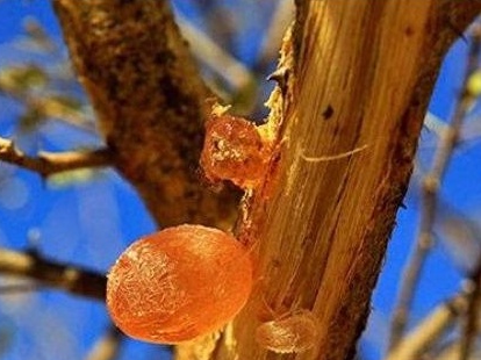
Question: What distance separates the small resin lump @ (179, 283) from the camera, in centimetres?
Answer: The small resin lump @ (179, 283) sits about 32.4 cm away.

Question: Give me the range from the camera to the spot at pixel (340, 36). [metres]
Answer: 0.314 m from the camera.

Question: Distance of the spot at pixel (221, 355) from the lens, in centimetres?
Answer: That's 38.2 cm.

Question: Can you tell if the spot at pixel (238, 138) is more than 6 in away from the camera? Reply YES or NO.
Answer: YES.

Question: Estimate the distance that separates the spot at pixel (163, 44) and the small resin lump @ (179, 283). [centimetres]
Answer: It's about 11.2 cm.

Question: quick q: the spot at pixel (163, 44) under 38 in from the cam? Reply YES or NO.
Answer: YES.

